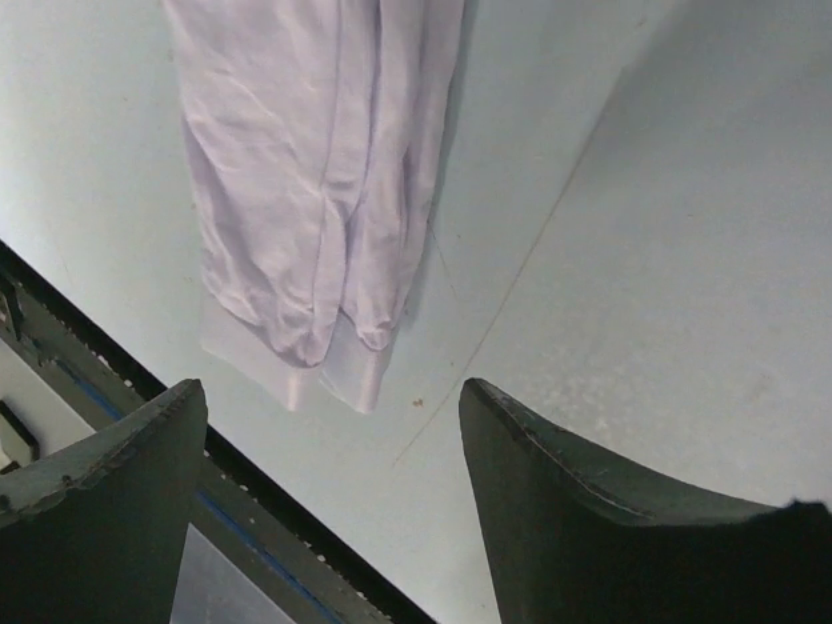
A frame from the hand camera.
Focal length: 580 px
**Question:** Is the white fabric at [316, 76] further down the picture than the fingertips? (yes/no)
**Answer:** No

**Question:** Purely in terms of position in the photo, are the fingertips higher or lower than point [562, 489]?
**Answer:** Higher

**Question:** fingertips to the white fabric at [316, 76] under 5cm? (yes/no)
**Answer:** No

